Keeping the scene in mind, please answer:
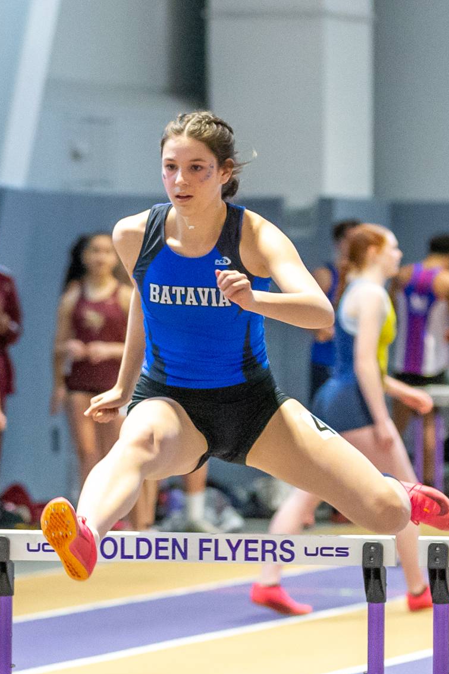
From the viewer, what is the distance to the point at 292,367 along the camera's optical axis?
21343mm

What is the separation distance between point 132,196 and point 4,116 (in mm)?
1476

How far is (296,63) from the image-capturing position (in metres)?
23.5

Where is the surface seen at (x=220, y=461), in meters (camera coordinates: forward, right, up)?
(20.64, -0.03, -0.95)

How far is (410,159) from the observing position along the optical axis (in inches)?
1063

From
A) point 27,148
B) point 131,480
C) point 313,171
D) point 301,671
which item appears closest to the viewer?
point 131,480

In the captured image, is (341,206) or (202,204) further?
(341,206)

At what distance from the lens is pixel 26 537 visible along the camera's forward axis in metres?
8.07

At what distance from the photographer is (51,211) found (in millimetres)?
19518

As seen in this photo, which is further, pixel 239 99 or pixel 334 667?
pixel 239 99

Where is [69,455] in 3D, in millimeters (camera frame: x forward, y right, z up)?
(19435, -1116, -855)

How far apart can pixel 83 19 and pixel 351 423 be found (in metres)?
10.2

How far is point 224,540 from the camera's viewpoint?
7.99 metres

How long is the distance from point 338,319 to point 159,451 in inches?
241

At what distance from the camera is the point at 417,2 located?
2678 centimetres

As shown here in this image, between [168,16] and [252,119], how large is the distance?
1.51 metres

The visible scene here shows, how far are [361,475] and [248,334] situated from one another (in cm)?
62

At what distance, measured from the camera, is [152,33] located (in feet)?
79.8

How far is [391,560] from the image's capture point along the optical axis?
8.03 metres

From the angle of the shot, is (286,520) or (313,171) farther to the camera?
(313,171)

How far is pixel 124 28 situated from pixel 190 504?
24.6 ft

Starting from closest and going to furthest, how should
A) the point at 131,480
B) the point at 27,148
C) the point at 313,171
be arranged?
1. the point at 131,480
2. the point at 27,148
3. the point at 313,171

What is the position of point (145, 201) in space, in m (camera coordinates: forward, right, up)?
(20.30, -0.59, 1.02)
